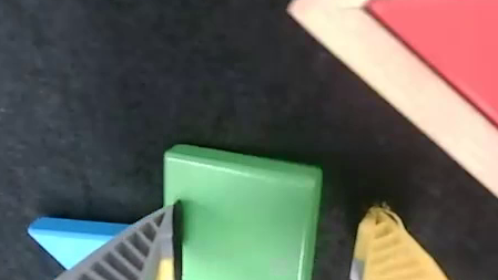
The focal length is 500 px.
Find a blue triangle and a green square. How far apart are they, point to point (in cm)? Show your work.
Blue triangle: pixel (69, 240), depth ≈ 11.6 cm
Green square: pixel (250, 207), depth ≈ 10.9 cm
Gap in the image plane ≈ 4.2 cm
Depth gap = 11.6 - 10.9 = 0.7 cm
Total distance = √(gap in the image plane² + depth gap²) = √(4.2² + 0.7²) = 4.3 cm
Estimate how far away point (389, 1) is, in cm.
9.2
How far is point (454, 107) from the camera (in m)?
0.095
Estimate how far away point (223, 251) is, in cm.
11.4
